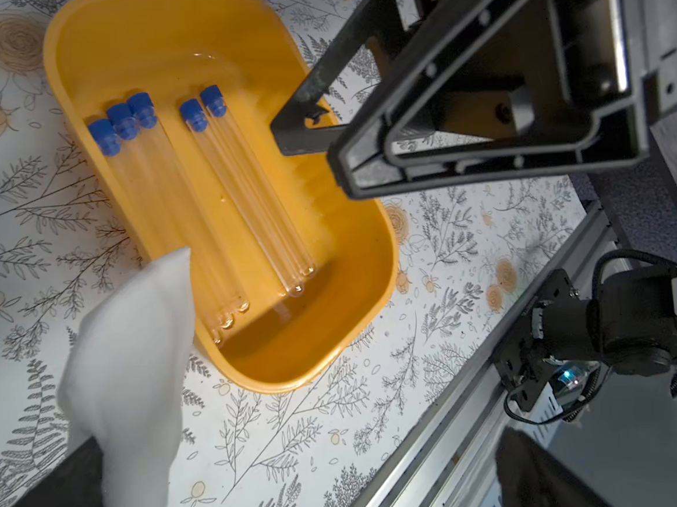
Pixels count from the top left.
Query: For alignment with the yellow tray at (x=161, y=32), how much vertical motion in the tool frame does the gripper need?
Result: 7.8 cm up in the tool frame.
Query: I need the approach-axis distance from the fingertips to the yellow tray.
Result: Estimated 23.9 cm.
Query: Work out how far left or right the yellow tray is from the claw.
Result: Roughly 9.7 cm left for the yellow tray.
